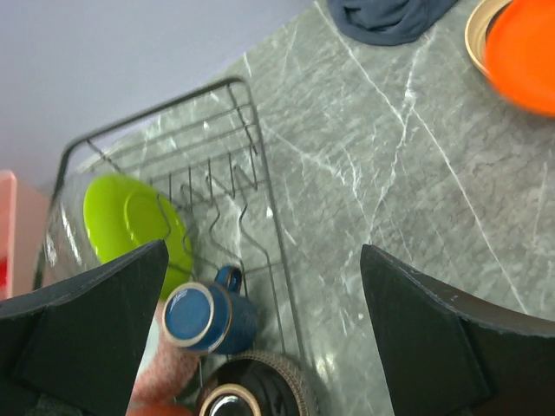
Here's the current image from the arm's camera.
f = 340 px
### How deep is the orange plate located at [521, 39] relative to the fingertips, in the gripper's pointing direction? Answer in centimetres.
31.6 cm

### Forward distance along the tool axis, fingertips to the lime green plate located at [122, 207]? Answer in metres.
0.129 m

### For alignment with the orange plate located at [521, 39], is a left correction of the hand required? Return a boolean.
false

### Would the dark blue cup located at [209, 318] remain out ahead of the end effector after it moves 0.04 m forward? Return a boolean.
false

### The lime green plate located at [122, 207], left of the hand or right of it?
left

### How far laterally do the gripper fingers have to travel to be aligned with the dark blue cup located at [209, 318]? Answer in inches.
left by 1.9 in

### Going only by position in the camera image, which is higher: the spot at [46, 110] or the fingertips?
the spot at [46, 110]

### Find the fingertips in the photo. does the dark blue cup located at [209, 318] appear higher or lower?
lower

